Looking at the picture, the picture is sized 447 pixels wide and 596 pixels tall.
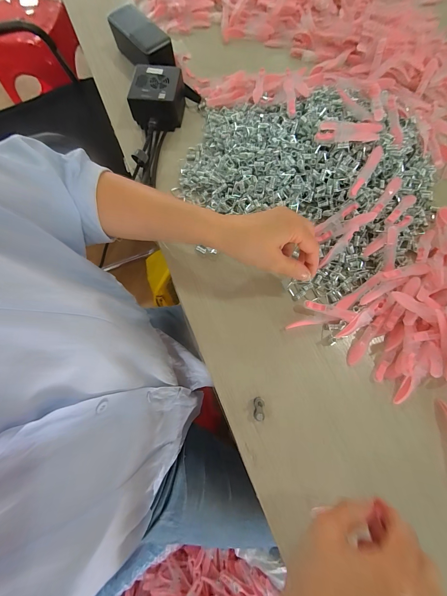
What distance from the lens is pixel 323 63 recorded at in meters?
0.457

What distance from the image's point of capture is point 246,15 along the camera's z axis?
49.2 centimetres

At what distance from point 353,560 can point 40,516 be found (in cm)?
21.0

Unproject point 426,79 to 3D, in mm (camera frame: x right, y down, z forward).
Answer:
(334, -358, 421)

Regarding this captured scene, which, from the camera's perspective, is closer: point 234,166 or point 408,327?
point 408,327

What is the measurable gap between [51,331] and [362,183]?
0.387 metres

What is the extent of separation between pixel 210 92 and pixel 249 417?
1.675 ft

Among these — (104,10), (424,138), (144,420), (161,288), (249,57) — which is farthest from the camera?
(161,288)

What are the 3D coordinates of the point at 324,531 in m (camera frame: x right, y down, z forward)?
(0.075, 0.173, 0.190)

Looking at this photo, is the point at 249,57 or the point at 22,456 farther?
the point at 249,57

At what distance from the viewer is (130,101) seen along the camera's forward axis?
0.394 metres

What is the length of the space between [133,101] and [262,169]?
8.93 inches

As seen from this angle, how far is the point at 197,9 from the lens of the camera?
510 mm

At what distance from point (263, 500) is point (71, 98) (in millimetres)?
1354

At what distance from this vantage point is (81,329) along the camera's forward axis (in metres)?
0.207

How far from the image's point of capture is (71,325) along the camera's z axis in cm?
20.3

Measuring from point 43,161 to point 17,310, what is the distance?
164mm

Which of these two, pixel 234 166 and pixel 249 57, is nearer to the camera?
pixel 234 166

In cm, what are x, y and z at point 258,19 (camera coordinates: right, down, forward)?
(6.6, -52.8, 48.6)

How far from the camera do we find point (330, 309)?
0.316 m

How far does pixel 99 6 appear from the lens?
1.817 feet

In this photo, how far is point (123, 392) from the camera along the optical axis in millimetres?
249

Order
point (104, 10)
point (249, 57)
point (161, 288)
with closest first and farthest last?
point (249, 57)
point (104, 10)
point (161, 288)
